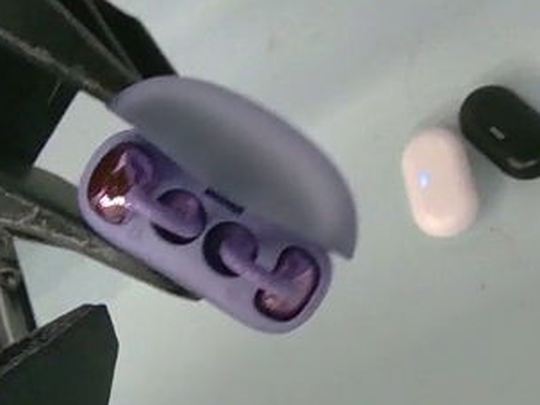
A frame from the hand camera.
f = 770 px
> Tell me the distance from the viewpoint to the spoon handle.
There isn't a spoon handle in this view.
> Give the 3D distance separating the black oval case at column 510, row 132 and pixel column 355, row 52.
132 millimetres
> What is the distance between the camera and pixel column 252, row 279?
178 millimetres
> Find the white oval case and give the pixel.
column 441, row 179
> Along the viewing direction, how far away is pixel column 360, row 8?
525 millimetres
